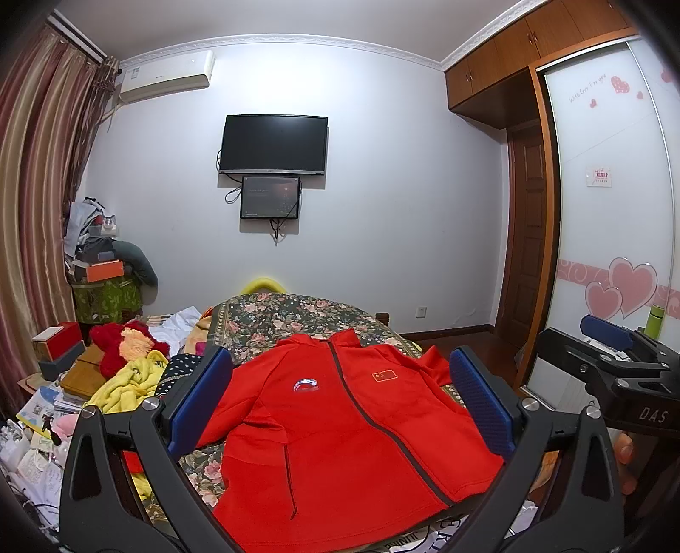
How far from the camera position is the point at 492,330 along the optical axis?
223.9cm

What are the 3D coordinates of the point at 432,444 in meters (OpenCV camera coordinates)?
(0.148, 0.280, 0.340)

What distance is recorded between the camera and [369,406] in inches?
20.83

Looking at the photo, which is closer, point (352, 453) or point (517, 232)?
point (352, 453)

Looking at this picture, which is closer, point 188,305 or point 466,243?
point 188,305

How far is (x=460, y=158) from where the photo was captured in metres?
1.928

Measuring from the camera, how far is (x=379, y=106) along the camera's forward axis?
5.662 feet

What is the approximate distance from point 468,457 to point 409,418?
0.157m

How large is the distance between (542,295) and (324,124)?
5.788 ft

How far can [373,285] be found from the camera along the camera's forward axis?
200.4 cm

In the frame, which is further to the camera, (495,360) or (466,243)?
(466,243)

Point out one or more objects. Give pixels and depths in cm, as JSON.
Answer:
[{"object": "floral bedspread", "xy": [272, 317], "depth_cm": 96.8}, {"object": "wall-mounted television", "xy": [274, 145], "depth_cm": 159.8}]

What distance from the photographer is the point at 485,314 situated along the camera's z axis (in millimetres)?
2295

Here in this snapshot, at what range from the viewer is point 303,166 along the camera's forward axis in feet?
5.466

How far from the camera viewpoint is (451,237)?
2.051 metres

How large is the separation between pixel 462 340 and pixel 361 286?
1.077 meters

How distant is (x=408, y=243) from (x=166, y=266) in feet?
6.176

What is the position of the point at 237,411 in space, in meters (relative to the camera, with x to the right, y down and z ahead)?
(-0.223, 0.297, 0.471)
